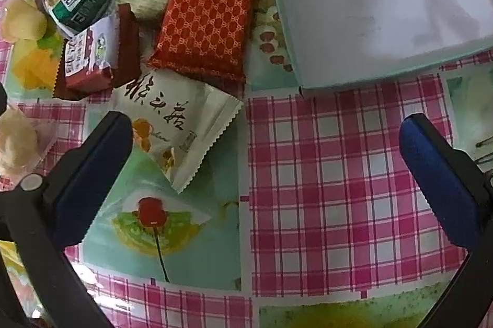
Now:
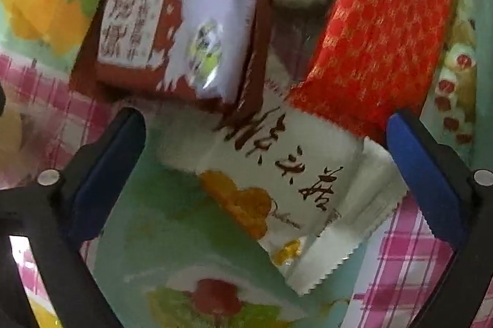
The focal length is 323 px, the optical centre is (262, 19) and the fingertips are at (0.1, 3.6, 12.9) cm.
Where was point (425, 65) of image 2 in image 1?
[234, 26]
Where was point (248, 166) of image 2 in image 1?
[136, 107]
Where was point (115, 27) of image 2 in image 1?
[70, 57]
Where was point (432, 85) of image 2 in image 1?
[253, 37]
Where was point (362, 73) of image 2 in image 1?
[185, 39]
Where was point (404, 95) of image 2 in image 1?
[220, 47]
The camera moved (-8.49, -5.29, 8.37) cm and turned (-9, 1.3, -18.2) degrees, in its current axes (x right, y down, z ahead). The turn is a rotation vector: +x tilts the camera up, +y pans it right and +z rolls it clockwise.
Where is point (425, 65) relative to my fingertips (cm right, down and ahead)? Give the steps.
In image 1: (234, 26)
Lens distortion: too large to triangulate
Estimated depth ≈ 11.9 cm
Right of the camera ≈ 6.7 cm
Down from the camera ≈ 1.9 cm
From the fingertips = (right, down, depth) - fingertips = (6.7, 1.9, 11.9) - (0.1, 3.6, 12.9) = (6.6, -1.7, -1.0) cm
Between the fingers? no
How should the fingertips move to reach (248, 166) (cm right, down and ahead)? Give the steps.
In image 1: (136, 107)
Lens distortion: large, but it mostly cancels out here
Corrected for the turn = (136, 107) rotated by (9, -1.3, 18.2) degrees = (117, 12)
Parallax in y = 12 - 166 = -154 px
Pixels from centre = 12 - 19 = -7 px
Depth = (focal length · move down - pixels from centre · move ahead) / parallax = (323 · (-5.29) - (-7) · 8.37) / (-154) = (-1708.67 - (-58.59)) / (-154) = -1650.08 / (-154) = 10.7 cm
Right of the camera ≈ -0.5 cm
Down from the camera ≈ 5.3 cm
From the fingertips = (right, down, depth) - fingertips = (-0.5, 5.3, 10.7) - (0.1, 3.6, 12.9) = (-0.6, 1.7, -2.2) cm
Between the fingers? maybe
